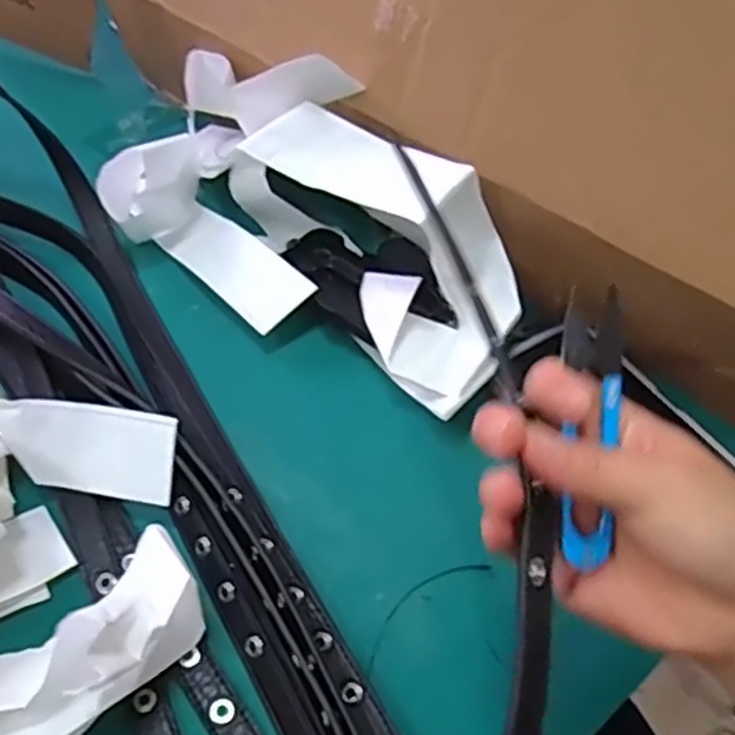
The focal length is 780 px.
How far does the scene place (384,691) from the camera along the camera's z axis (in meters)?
0.363

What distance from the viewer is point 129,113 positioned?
684 millimetres

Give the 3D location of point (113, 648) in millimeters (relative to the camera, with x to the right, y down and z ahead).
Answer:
(-105, 116, 324)

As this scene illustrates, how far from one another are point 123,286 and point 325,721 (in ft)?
1.009

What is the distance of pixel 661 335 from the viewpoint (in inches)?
17.74

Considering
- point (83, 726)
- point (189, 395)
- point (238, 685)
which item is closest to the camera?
point (83, 726)

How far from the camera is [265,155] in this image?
1.596 ft

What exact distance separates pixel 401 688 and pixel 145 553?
0.136 meters

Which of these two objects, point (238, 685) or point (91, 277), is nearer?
point (238, 685)

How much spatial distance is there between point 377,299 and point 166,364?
134mm

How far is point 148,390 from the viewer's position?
0.462m

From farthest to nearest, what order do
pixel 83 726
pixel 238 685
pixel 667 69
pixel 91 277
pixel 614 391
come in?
pixel 91 277, pixel 667 69, pixel 238 685, pixel 83 726, pixel 614 391

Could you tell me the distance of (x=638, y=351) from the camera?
0.474 meters

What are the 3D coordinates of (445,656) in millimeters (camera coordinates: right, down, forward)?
(37, 138, 374)

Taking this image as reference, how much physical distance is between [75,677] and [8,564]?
10.8cm

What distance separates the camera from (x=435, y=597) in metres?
0.392

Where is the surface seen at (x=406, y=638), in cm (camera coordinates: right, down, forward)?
(1.9, 13.2, 38.0)

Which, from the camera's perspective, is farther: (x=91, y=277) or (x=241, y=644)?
(x=91, y=277)

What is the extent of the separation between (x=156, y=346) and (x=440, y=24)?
0.827 ft

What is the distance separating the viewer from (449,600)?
39.0 centimetres

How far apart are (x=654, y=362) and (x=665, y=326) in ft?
0.124

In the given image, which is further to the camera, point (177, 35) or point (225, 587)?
point (177, 35)

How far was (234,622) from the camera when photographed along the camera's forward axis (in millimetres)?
375
